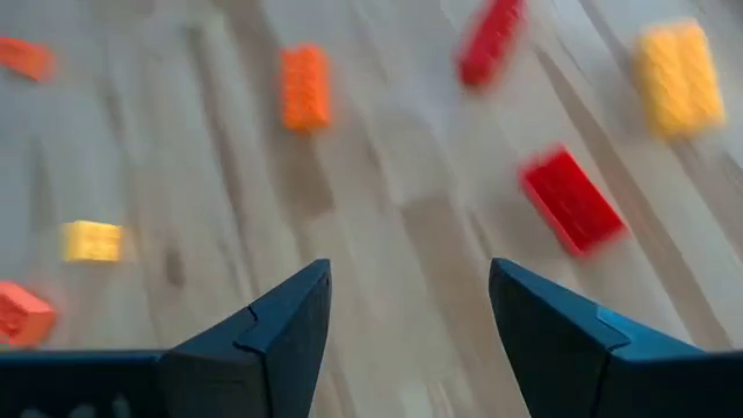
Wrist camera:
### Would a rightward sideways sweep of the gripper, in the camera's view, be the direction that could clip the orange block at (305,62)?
No.

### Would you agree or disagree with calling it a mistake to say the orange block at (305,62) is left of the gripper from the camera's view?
Disagree.

